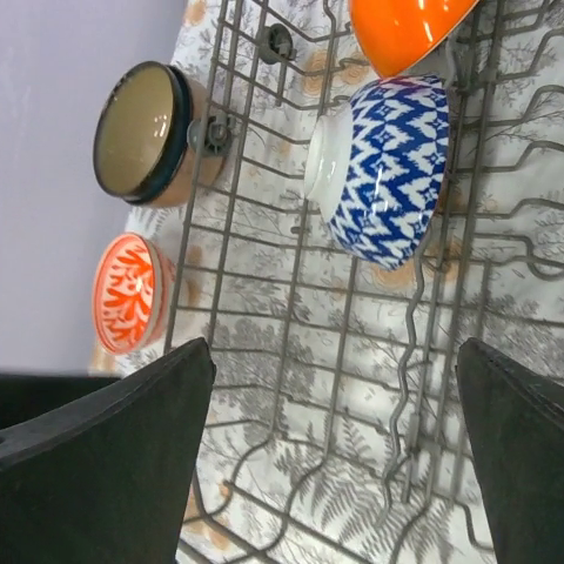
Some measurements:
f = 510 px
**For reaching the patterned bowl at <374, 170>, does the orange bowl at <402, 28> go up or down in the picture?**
down

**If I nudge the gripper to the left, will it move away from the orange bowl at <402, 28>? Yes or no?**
yes

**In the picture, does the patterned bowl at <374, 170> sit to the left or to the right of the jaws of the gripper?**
right

